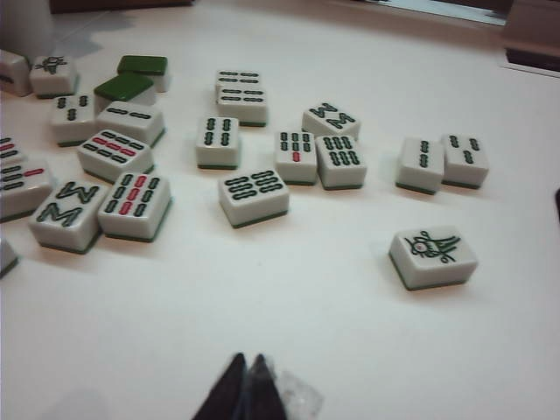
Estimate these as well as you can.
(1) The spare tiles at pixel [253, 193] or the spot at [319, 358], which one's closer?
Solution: The spot at [319, 358].
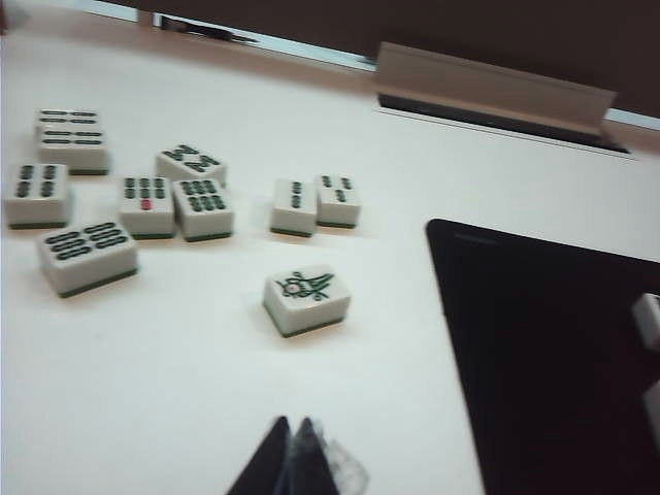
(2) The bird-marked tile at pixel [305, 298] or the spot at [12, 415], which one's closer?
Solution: The spot at [12, 415].
